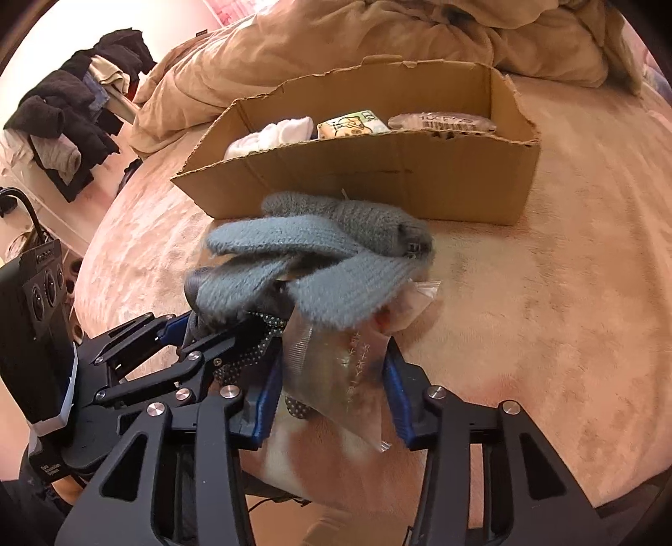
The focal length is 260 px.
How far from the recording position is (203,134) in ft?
1.445

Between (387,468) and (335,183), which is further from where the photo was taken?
(335,183)

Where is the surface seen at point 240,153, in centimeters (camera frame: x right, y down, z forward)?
(-8.5, -11.2, 20.9)

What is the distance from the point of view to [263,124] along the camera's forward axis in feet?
0.787

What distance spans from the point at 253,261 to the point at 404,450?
117 millimetres

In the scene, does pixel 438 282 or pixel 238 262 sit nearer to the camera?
pixel 238 262

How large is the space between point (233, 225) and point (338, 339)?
2.52 inches

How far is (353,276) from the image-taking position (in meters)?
0.097

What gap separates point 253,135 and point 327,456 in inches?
10.37

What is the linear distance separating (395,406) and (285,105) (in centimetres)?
26.4

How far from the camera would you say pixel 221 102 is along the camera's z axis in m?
0.382

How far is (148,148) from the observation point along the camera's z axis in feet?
1.901

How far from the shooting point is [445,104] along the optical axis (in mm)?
169

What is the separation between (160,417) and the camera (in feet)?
0.186

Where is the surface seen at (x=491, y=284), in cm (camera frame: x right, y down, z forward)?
(8.8, 0.5, 12.4)

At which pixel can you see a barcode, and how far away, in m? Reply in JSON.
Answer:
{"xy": [440, 124], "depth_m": 0.140}

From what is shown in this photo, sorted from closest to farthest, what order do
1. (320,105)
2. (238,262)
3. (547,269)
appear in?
(238,262)
(547,269)
(320,105)

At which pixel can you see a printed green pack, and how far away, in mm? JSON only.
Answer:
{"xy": [350, 123], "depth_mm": 159}

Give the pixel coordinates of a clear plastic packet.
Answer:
[340,366]

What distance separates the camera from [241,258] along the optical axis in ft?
0.308
